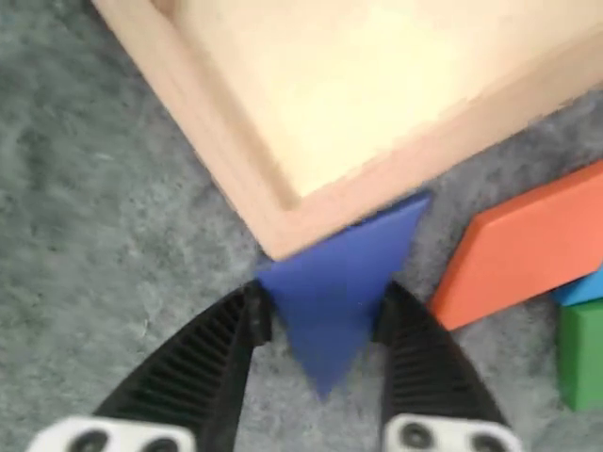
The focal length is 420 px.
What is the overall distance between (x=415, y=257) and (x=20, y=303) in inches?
4.38

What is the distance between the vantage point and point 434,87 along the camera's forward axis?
101 mm

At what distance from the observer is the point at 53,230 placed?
0.367 ft

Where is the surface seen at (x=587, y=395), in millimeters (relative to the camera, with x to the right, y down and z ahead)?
(80, 49, 123)

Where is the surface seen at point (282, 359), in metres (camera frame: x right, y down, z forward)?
(-0.009, 0.040, 0.128)

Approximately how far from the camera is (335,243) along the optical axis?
108mm

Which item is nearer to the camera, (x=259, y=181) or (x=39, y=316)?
(x=259, y=181)

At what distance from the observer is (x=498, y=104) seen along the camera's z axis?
0.10m

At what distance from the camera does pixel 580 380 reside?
122mm

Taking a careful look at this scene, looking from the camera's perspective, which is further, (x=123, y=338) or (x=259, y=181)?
(x=123, y=338)

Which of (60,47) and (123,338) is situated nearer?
(60,47)

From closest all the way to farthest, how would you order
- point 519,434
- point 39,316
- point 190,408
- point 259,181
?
point 190,408 → point 259,181 → point 39,316 → point 519,434

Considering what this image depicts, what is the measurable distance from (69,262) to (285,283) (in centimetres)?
5.9

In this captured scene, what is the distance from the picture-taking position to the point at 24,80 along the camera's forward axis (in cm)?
9.9

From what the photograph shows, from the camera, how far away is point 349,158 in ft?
0.35

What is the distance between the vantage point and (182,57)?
92 millimetres

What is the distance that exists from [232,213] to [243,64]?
1.46 inches

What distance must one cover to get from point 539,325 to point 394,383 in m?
0.06

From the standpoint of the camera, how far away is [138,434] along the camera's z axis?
7.1 cm

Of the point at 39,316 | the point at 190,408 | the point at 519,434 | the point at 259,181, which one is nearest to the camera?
the point at 190,408

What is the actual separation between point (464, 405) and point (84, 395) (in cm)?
11.1

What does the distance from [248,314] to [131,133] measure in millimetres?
53

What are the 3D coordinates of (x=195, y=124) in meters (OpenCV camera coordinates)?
(-0.026, -0.023, 0.095)
